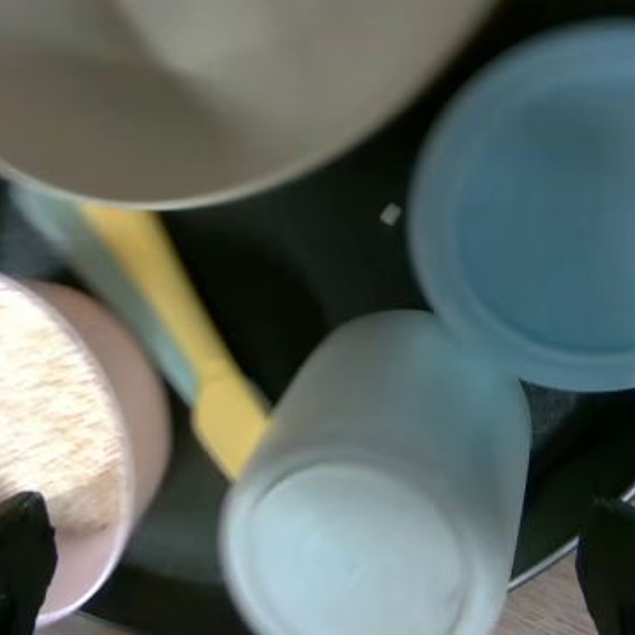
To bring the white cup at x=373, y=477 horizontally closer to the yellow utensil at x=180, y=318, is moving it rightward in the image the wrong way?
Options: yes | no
yes
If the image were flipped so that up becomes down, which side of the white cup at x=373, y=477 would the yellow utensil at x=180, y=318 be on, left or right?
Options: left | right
left
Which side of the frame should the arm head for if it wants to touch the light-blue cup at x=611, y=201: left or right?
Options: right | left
right
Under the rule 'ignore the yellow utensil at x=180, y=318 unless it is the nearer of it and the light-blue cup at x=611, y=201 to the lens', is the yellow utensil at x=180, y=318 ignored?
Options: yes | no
yes
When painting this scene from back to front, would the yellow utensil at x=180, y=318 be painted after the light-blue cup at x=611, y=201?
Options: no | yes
no
